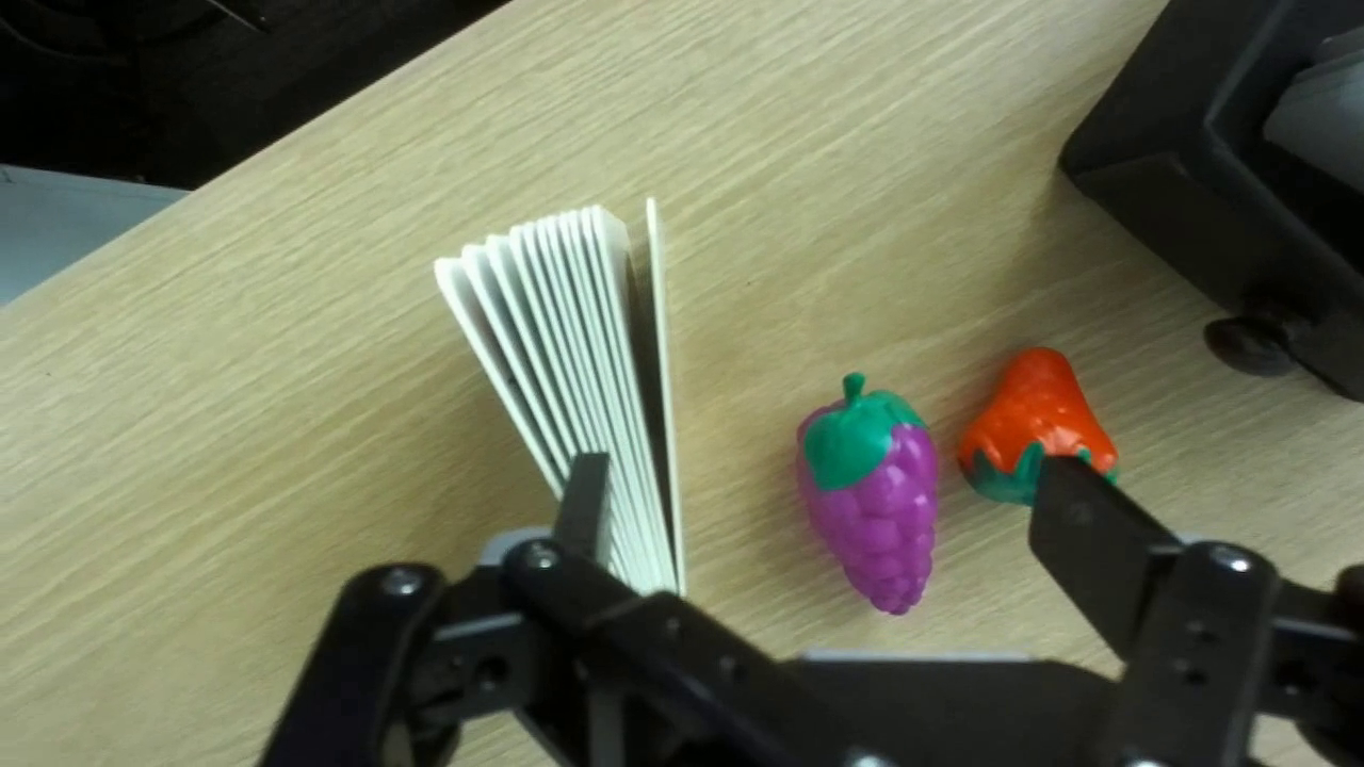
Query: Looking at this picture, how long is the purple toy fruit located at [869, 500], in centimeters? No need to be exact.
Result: I'd put the purple toy fruit located at [869, 500] at 7 cm.
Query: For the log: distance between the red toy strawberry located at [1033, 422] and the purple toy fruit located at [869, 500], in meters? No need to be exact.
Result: Close to 0.06 m.
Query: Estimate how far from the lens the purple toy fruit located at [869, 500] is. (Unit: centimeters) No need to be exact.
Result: Somewhere near 23 cm.
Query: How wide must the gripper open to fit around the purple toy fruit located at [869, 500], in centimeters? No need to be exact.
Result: My estimate is 4 cm.
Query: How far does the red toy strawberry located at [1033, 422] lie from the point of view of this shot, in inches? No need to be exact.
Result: It's about 9 in away.
